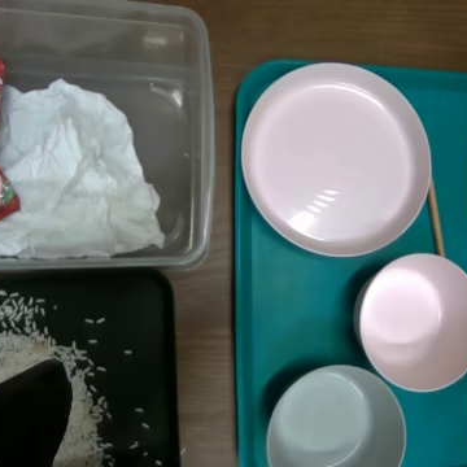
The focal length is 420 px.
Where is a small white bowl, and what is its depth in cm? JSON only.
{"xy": [337, 422], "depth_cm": 39.0}
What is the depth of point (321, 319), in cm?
40.2
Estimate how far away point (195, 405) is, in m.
0.38
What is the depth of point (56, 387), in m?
0.09
